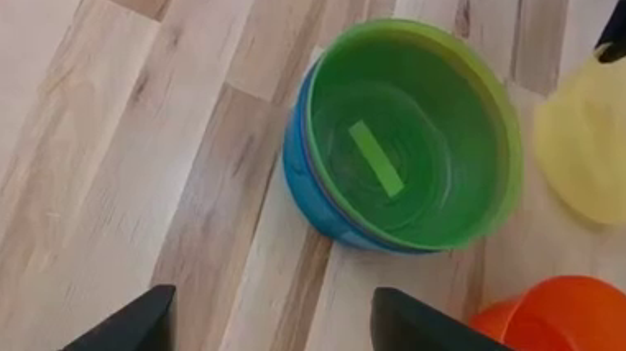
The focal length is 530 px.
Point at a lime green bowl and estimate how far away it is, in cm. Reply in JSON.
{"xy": [413, 127], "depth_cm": 30.8}
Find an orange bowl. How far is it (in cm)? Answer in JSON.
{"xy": [577, 325], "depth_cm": 31.5}
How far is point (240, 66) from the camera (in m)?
0.308
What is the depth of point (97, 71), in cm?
28.4
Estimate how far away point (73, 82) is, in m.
0.278
